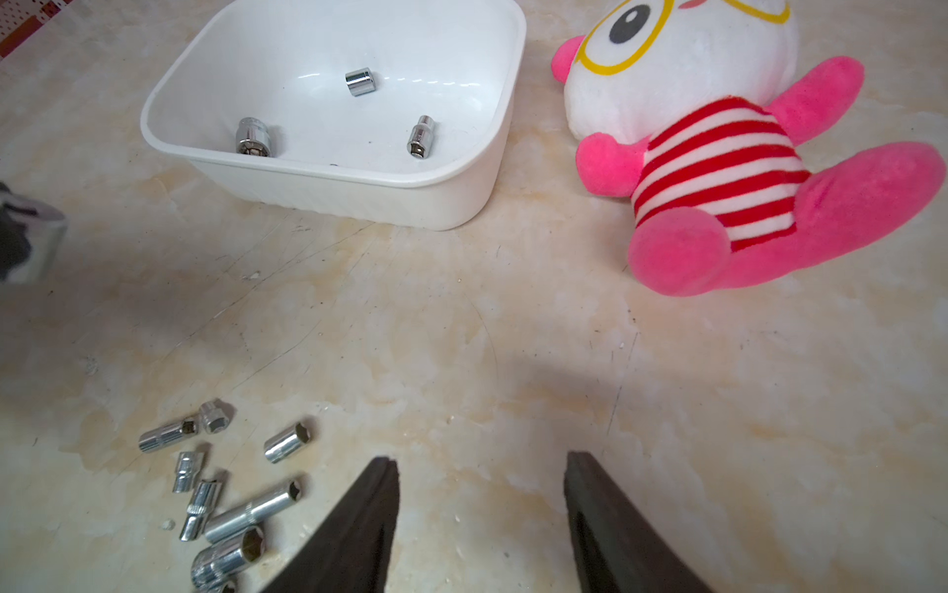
Horizontal move in the image needed to bring the pink plush doll located at (673, 77) to the small chrome socket located at (422, 132): left.
the depth move for the small chrome socket located at (422, 132) to reach the pink plush doll located at (673, 77), relative to the camera, is closer
